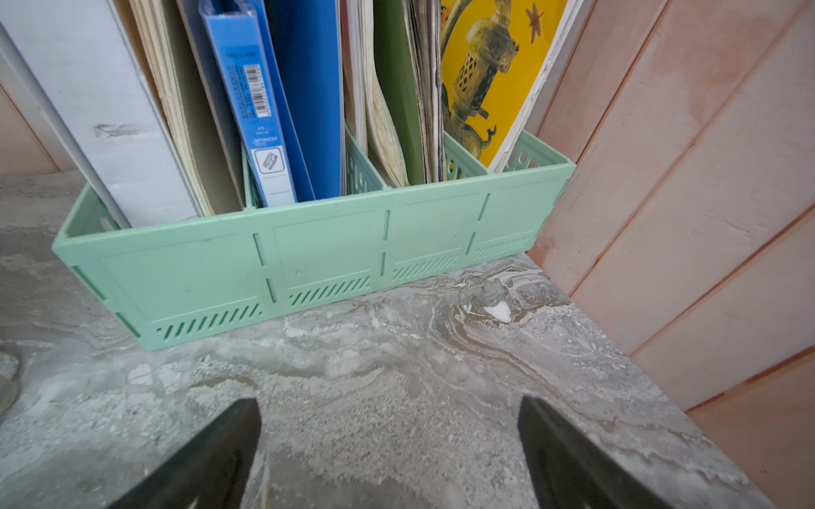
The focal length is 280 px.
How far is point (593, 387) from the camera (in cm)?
21.4
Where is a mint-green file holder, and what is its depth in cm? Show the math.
Location: (191, 280)
Opposite edges: (76, 275), (565, 185)
Apparent size = sqrt((565 - 76)^2 + (275 - 185)^2) = 497 px
Actual size: about 32.5 cm
Depth = focal length * actual size / apparent size = 280 * 32.5 / 497 = 18.3 cm
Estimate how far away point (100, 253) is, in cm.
14.1
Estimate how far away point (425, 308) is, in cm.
24.4
